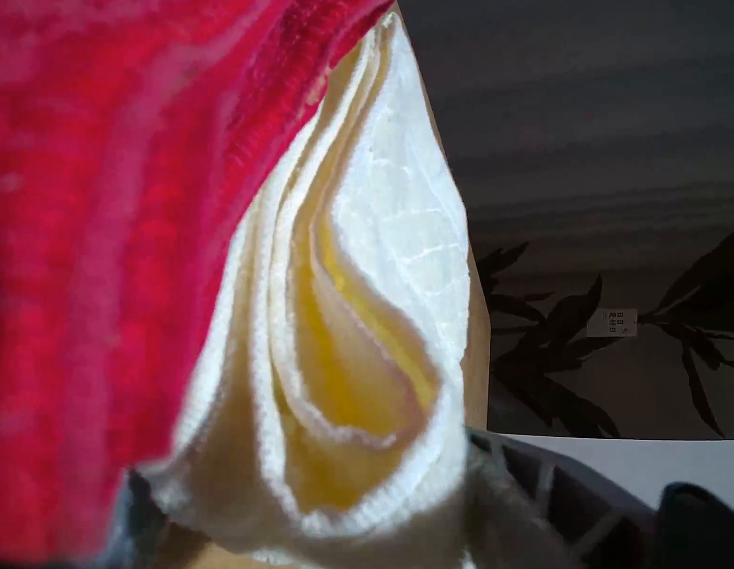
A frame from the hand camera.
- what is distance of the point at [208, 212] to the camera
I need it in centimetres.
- 6 centimetres
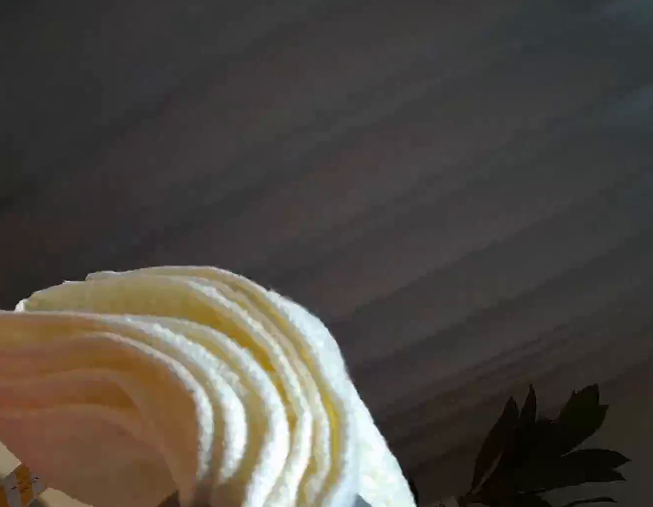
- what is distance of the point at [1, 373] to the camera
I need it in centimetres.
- 12 centimetres
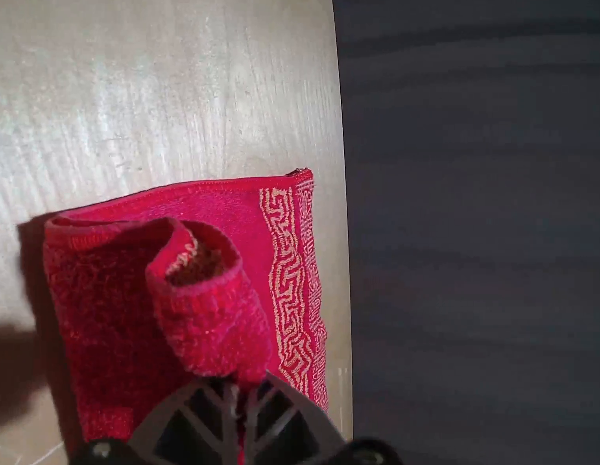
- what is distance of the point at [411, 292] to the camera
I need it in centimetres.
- 102 centimetres
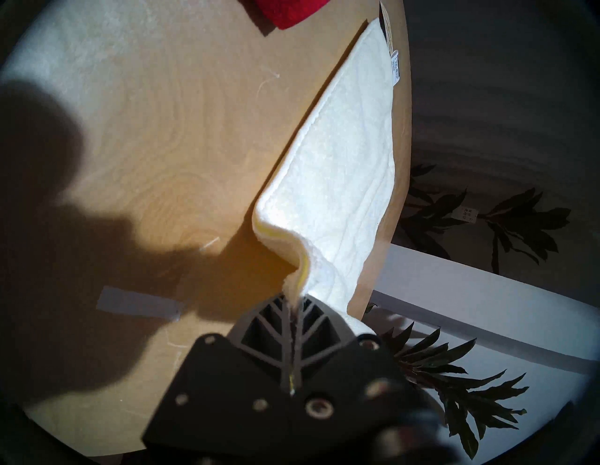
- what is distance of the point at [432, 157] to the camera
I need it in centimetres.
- 121 centimetres
